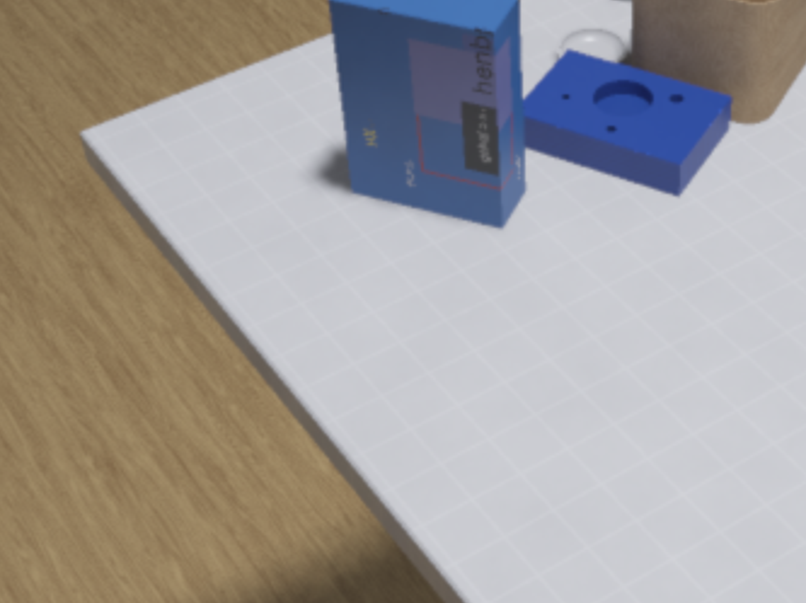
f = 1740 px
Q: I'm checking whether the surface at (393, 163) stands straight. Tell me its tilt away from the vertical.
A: Around 0°
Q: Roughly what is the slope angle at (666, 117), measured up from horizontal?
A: Around 1°
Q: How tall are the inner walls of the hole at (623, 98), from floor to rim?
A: Around 1.3 centimeters
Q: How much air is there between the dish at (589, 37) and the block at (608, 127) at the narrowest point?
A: Around 0.7 centimeters
